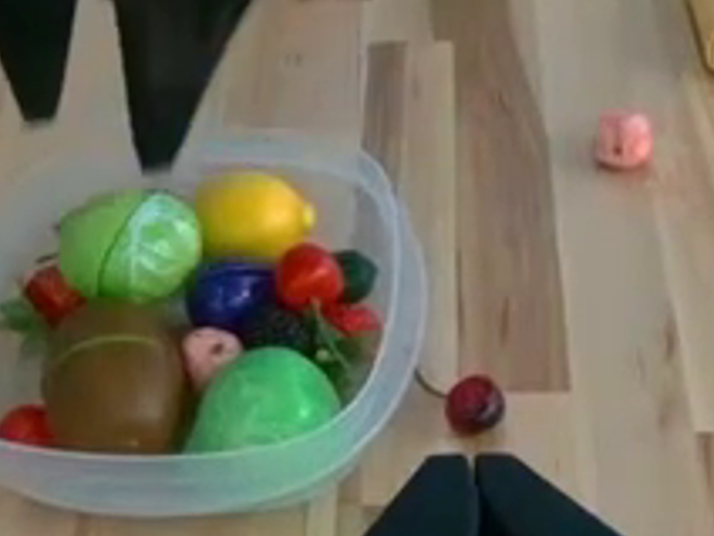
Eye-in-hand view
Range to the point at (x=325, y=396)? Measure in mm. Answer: It's 375 mm away.
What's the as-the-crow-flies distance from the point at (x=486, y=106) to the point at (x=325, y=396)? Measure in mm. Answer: About 212 mm.
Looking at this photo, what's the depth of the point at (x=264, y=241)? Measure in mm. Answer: Maybe 420 mm.
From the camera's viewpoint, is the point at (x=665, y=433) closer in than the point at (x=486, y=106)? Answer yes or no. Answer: Yes
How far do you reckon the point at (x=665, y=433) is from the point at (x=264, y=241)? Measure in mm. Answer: About 166 mm.
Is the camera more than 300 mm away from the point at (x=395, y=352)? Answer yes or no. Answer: Yes
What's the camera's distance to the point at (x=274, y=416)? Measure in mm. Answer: Roughly 366 mm.
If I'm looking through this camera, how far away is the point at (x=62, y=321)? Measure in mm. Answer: Looks like 407 mm.
